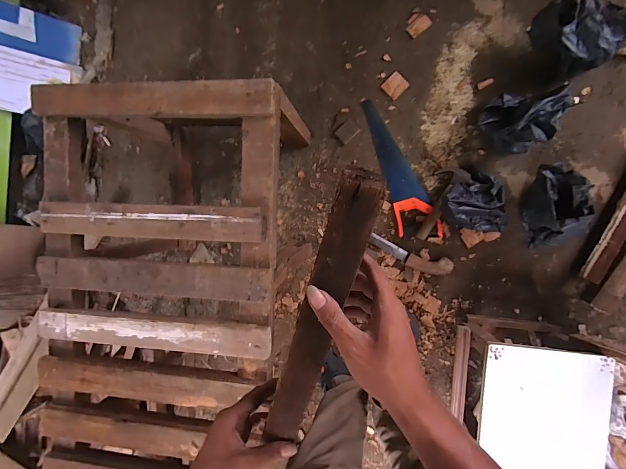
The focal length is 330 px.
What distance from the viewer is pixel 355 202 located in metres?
0.28

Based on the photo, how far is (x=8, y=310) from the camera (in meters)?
1.04

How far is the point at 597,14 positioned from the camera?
0.72 m

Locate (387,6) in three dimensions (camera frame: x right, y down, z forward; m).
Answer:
(0.205, -0.625, 0.907)

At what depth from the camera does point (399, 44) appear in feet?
3.00

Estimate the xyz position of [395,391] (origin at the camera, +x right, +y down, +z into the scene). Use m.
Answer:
(0.068, 0.128, 0.272)

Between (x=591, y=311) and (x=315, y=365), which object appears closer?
(x=315, y=365)

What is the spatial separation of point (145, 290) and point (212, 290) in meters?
0.13

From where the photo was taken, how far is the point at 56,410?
68.8 cm

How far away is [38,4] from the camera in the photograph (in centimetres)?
105.1

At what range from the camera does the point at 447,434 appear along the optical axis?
0.27 m

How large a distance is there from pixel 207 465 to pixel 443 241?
0.79 m

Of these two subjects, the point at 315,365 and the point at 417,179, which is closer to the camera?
the point at 315,365

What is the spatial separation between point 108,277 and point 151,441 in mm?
324

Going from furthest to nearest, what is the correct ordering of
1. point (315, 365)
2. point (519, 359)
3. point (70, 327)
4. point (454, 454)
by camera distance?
point (519, 359), point (70, 327), point (315, 365), point (454, 454)

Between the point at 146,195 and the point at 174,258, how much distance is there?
0.22 metres

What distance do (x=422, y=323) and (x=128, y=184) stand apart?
1.02 metres

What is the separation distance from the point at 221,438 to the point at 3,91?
47.26 inches

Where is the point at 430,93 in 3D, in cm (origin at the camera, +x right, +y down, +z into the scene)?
(32.8, -39.3, 91.6)

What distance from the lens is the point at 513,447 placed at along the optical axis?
2.471ft

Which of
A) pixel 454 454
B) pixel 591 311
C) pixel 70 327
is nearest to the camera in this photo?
pixel 454 454

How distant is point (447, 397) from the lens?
979 mm

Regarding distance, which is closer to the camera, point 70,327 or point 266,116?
point 266,116
